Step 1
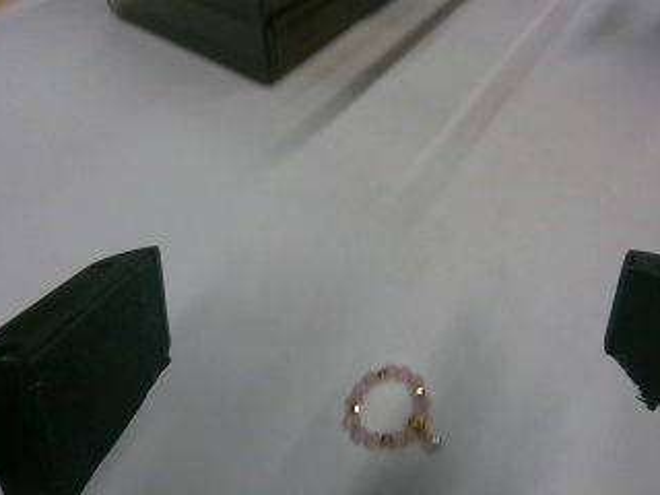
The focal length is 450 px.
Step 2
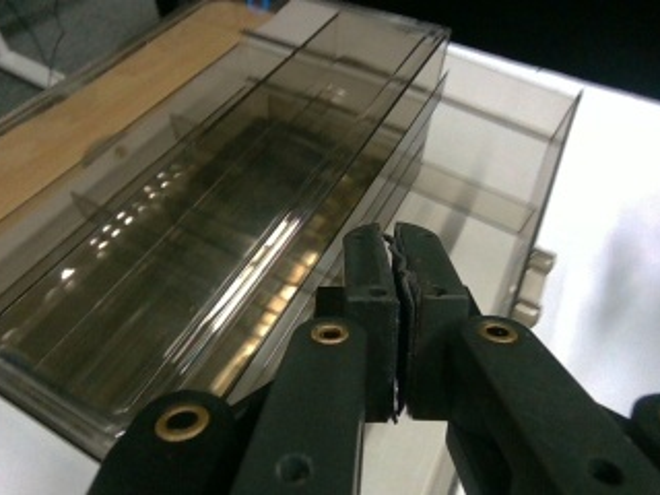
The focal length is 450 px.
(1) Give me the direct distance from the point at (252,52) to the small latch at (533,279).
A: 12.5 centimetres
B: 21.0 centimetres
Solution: B
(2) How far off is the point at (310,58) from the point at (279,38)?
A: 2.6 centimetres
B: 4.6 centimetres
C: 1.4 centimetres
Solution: A
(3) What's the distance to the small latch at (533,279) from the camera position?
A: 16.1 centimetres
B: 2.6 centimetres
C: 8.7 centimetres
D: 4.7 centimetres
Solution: A
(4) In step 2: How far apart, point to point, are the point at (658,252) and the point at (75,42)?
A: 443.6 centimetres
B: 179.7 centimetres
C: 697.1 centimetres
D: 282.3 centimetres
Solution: B
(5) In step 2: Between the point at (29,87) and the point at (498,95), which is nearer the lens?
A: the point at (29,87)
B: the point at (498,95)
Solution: B
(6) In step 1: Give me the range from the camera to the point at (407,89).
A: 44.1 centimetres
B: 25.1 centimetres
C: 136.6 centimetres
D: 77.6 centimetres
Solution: B
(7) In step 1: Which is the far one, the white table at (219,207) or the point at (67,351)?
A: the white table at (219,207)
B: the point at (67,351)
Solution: A
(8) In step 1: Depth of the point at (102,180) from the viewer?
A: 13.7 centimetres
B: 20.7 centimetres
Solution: B
